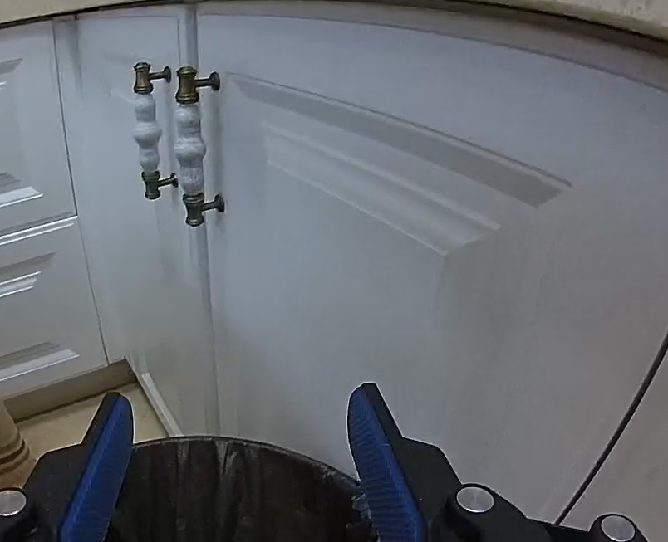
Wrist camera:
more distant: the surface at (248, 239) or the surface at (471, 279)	The surface at (248, 239).
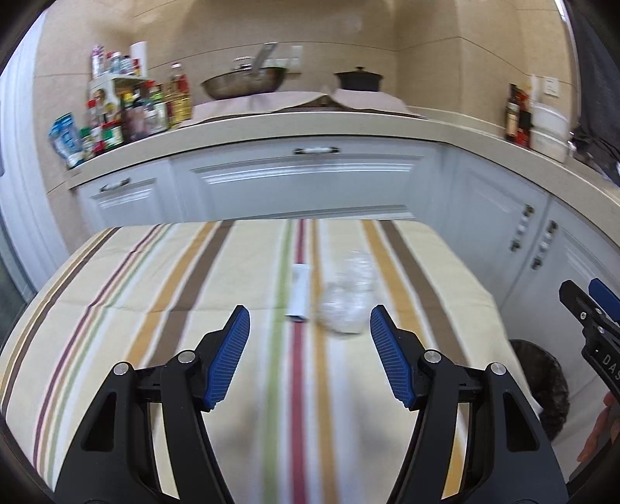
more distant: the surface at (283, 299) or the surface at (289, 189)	The surface at (289, 189).
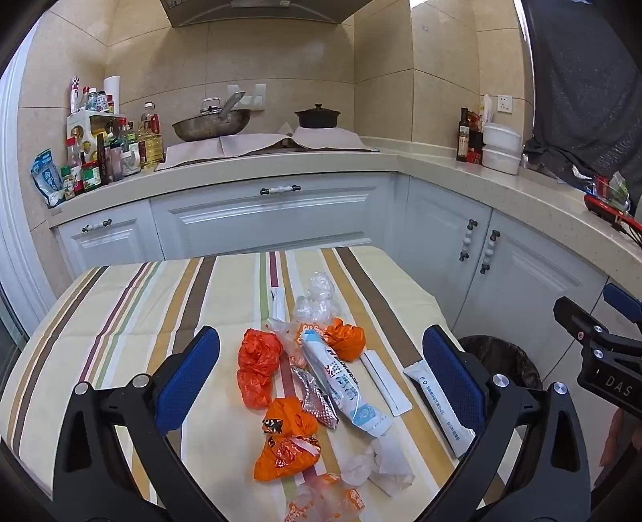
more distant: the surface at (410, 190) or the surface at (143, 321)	The surface at (410, 190).
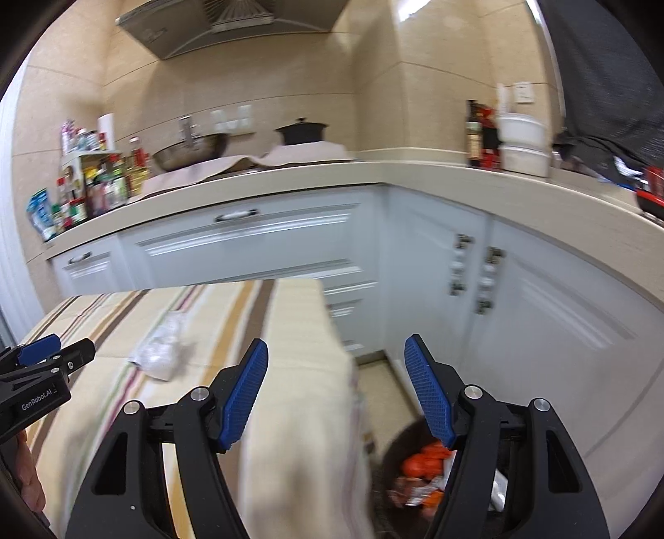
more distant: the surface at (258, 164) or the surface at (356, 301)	The surface at (356, 301).
